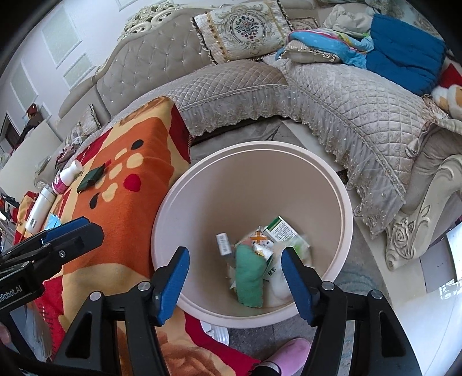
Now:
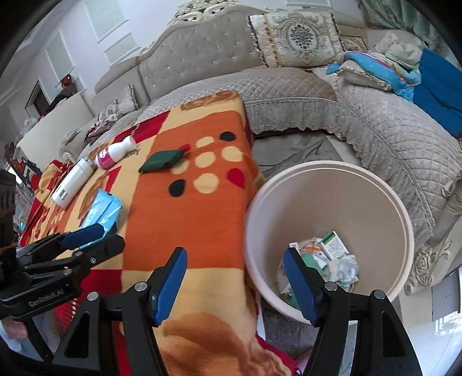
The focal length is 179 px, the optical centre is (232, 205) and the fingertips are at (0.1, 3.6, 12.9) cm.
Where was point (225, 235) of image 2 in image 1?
[111, 236]
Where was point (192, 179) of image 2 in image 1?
[103, 191]
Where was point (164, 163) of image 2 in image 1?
[87, 181]
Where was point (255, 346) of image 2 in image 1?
[183, 344]
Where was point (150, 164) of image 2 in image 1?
[82, 183]
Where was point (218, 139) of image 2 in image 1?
[130, 149]
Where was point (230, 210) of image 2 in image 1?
[118, 213]
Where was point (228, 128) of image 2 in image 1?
[141, 136]
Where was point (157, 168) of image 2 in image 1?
[85, 186]
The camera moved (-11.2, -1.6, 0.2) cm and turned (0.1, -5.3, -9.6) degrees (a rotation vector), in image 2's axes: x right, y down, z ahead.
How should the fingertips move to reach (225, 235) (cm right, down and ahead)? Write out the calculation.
Same point in image 1: (111, 236)
Lens distortion: too large to triangulate
Depth ~ 16.9 cm
Right of the camera = (x - centre x) * depth / focal length = (225 - 232) * 16.9 / 179 = -0.7 cm
Down from the camera = (y - centre y) * depth / focal length = (235 - 205) * 16.9 / 179 = 2.8 cm
From the fingertips = (right, down, depth) - fingertips = (-0.7, 2.8, 16.9) - (0.1, 3.6, 12.9) = (-0.8, -0.8, 4.0) cm
Is that point where the fingertips would close? no
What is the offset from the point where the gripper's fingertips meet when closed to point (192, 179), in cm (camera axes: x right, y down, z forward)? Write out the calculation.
Same point in image 1: (103, 191)
Lens distortion: too large to triangulate
Depth ~ 23.0 cm
Right of the camera ~ -5.3 cm
Down from the camera ~ -3.4 cm
From the fingertips = (right, down, depth) - fingertips = (-5.3, -3.4, 23.0) - (0.1, 3.6, 12.9) = (-5.4, -7.0, 10.1) cm
Is that point where the fingertips would close? no
